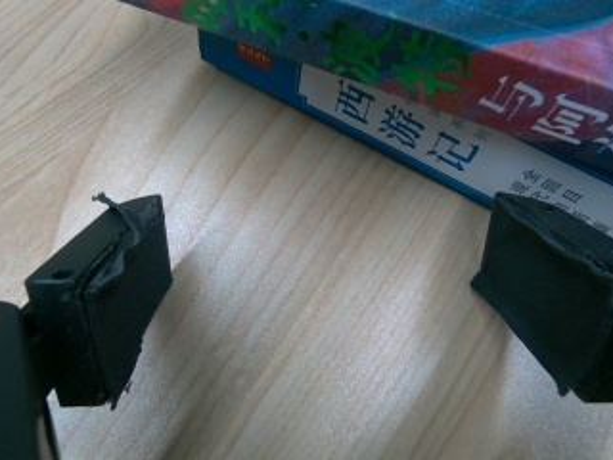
<question>I want to know how far the surface at column 301, row 140 is from the camera.</question>
<answer>Approx. 118 mm.</answer>
<question>I'm checking: the surface at column 347, row 422 further than 200 mm from the camera? Answer yes or no.</question>
<answer>No.</answer>
<question>Along the viewing direction, how far away is the surface at column 31, row 347?</question>
<answer>Approx. 59 mm.</answer>
<question>For this image, is the surface at column 41, row 271 less than 30 mm away from the camera? Answer yes or no.</question>
<answer>No.</answer>
<question>Find the real distance, not the image one, between the surface at column 257, row 315 and the surface at column 520, row 20.</question>
<answer>Approx. 78 mm.</answer>
<question>Which sits further from the lens, the surface at column 257, row 315 or the surface at column 520, row 20?</question>
<answer>The surface at column 257, row 315.</answer>
<question>Estimate depth: the surface at column 447, row 409.</question>
<answer>Approx. 89 mm.</answer>
<question>Based on this photo, what's the distance between the surface at column 301, row 140 and the surface at column 31, row 347?</question>
<answer>Approx. 82 mm.</answer>
